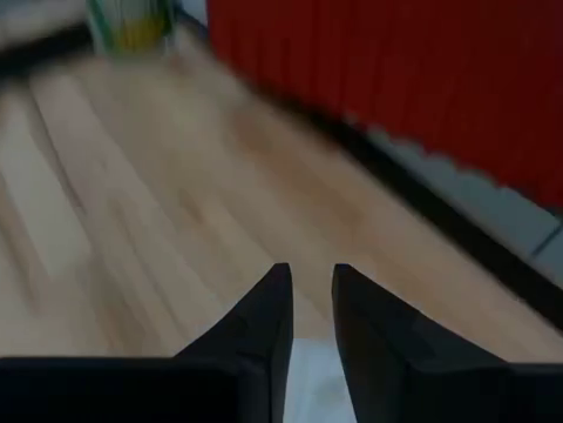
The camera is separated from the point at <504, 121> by 25 centimetres.
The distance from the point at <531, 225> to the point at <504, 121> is 12 centimetres.
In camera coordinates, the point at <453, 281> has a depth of 31 centimetres.
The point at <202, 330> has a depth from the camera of 29 centimetres.
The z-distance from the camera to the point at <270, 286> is 9 centimetres.
